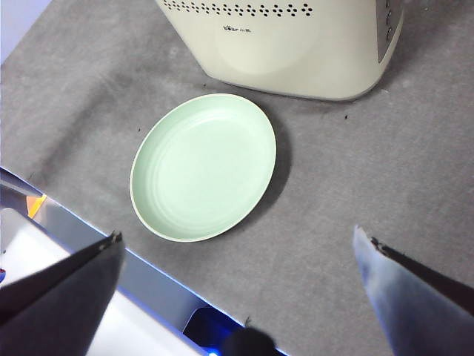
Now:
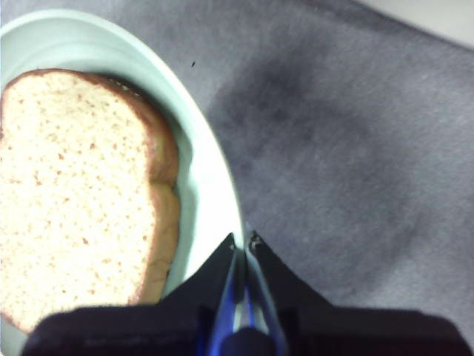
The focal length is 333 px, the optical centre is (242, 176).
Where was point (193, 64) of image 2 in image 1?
[139, 129]
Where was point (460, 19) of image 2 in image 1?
[266, 80]
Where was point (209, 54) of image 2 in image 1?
[149, 122]
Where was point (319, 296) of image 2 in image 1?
on the gripper
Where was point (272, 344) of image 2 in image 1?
on the gripper
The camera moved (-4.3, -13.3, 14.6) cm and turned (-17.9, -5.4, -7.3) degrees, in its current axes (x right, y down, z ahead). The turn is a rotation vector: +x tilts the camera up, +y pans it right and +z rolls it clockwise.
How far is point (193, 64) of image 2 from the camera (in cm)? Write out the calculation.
In image 1: (139, 129)
Lens distortion: small
Corrected for the turn = (139, 129) rotated by (17.9, 5.4, 7.3) degrees = (178, 5)
Parallax in y = 5 - 64 = -59 px
Pixels from centre = 5 - 176 = -171 px
Depth = (focal length · move down - pixels from centre · move ahead) / parallax = (333 · (-13.3) - (-171) · 14.6) / (-59) = (-4428.9 - (-2496.6)) / (-59) = -1932.3 / (-59) = 32.8 cm
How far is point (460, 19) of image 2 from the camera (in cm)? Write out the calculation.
In image 1: (266, 80)
Lens distortion: small
Corrected for the turn = (266, 80) rotated by (17.9, 5.4, 7.3) degrees = (326, -44)
Parallax in x = 326 - 460 = -134 px
Pixels from centre = 326 - 242 = 84 px
Depth = (focal length · move right - pixels from centre · move ahead) / parallax = (333 · (-4.3) - 84 · 14.6) / (-134) = (-1431.9 - 1226.4) / (-134) = -2658.3 / (-134) = 19.8 cm
